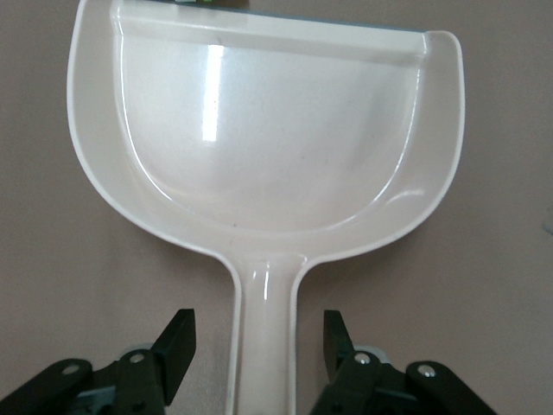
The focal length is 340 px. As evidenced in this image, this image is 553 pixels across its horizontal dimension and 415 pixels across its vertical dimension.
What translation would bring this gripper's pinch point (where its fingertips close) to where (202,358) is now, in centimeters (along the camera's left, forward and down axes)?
(3.9, 5.2, 3.3)

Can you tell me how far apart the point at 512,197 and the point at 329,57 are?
0.168 m

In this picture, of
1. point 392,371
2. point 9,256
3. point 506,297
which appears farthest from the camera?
point 506,297

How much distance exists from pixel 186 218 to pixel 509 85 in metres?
0.254

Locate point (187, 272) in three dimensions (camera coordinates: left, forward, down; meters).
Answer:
(0.060, 0.219, 0.040)

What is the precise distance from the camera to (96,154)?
17.8cm

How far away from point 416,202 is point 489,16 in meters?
0.173

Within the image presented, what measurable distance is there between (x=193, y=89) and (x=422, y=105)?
15.8 cm

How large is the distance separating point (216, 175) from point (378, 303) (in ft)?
0.461

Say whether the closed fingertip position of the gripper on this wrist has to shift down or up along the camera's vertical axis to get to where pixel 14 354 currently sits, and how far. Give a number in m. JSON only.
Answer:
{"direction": "down", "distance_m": 0.027}

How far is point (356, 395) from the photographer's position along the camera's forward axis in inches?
3.48

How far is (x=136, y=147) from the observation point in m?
0.217

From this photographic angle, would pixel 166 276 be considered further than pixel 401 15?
No

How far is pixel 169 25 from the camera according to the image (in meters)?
0.223

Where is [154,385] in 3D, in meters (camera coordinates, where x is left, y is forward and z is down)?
(0.035, 0.092, 0.048)

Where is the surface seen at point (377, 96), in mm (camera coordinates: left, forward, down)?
(-69, 235, -81)

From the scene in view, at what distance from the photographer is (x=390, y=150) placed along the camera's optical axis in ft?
0.764

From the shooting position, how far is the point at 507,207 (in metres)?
0.243

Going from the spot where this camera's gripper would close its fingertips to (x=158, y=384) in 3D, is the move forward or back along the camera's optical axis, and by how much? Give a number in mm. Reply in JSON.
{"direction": "back", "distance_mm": 71}

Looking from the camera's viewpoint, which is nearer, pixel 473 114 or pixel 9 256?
pixel 9 256

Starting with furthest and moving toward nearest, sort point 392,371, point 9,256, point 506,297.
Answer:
point 506,297, point 9,256, point 392,371

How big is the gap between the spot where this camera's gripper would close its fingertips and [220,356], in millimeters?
69

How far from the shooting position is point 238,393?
145 millimetres

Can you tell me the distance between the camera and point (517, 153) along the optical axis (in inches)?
9.67

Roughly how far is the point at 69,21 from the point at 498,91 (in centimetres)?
30.6

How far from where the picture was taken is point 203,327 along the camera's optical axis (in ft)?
0.715
